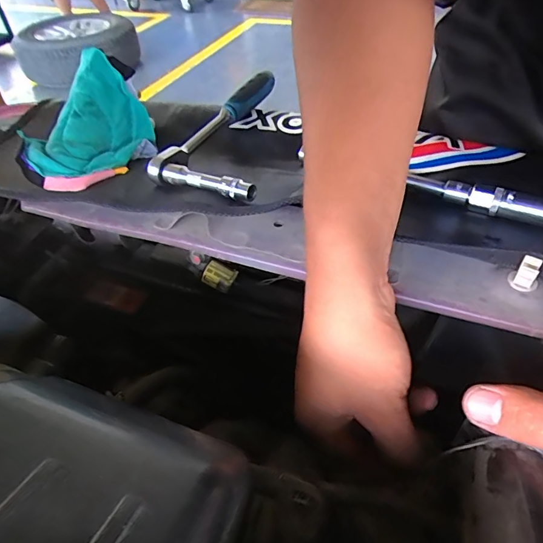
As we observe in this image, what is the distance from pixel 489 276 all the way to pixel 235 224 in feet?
0.61

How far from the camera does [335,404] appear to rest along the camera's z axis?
0.23m

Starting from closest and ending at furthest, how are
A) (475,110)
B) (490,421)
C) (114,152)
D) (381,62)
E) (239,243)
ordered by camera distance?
(490,421) → (381,62) → (239,243) → (114,152) → (475,110)

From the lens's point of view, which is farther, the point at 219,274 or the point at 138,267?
the point at 138,267

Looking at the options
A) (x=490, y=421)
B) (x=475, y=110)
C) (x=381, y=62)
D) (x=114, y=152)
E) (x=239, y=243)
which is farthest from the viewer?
(x=475, y=110)

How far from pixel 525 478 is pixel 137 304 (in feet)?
1.17

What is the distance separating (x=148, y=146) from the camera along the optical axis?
16.68 inches

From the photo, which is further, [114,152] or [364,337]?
[114,152]

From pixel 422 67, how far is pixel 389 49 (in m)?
0.04

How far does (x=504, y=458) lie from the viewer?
186 mm

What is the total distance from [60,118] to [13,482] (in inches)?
14.27

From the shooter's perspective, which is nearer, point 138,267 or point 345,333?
point 345,333

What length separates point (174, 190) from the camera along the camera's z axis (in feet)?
1.21

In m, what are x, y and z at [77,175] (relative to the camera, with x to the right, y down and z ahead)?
(-0.170, -0.085, 0.365)

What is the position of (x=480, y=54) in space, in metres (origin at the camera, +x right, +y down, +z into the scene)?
(0.218, -0.226, 0.433)

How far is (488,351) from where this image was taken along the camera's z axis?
0.33 metres

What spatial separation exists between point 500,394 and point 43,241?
0.43 m

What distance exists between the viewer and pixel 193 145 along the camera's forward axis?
0.40 m

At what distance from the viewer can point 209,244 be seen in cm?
32.1

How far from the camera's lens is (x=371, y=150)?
0.25m

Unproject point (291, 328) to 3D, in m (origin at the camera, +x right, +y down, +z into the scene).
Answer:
(0.019, 0.054, 0.397)

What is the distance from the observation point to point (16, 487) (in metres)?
0.12
